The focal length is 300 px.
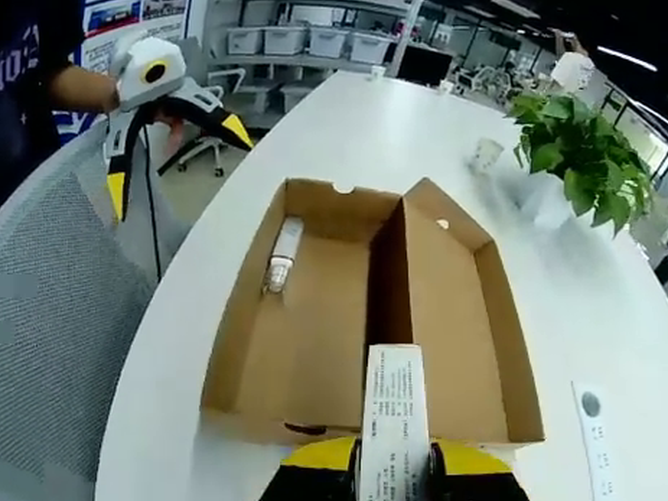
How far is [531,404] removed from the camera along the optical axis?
23.3cm

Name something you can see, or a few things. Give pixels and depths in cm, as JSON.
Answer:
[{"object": "small carton", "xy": [394, 454], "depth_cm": 9.1}]

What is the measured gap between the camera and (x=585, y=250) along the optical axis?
0.540 meters

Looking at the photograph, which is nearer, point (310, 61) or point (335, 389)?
point (335, 389)

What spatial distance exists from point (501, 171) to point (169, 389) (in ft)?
2.888

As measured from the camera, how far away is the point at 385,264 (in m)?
0.364

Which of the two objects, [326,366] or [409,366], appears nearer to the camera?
[409,366]

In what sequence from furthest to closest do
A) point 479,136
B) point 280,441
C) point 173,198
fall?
1. point 173,198
2. point 479,136
3. point 280,441

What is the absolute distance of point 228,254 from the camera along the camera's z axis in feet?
1.301

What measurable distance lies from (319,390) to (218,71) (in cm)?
249.4

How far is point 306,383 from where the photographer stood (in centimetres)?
27.9

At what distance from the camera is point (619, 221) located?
385 millimetres

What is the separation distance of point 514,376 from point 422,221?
0.710 feet

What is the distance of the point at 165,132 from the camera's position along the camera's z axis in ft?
6.060

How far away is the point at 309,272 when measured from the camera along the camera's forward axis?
385 millimetres

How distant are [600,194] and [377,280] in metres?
0.478

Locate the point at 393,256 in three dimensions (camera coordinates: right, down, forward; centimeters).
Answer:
(6.7, 0.6, 34.3)

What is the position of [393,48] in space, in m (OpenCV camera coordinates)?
(0.362, -1.639, 2.025)
